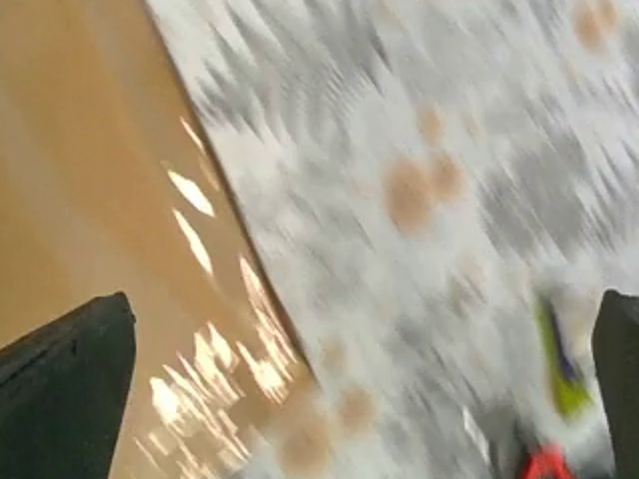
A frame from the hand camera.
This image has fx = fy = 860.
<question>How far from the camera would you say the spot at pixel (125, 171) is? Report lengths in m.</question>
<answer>0.254 m</answer>
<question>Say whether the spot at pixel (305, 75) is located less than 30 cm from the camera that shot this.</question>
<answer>no</answer>
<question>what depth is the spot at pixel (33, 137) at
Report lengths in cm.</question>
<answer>23.7 cm</answer>
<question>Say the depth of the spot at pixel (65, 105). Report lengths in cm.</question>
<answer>24.3 cm</answer>
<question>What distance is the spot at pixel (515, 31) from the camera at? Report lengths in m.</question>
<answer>0.654 m</answer>
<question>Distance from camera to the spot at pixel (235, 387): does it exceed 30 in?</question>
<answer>no</answer>
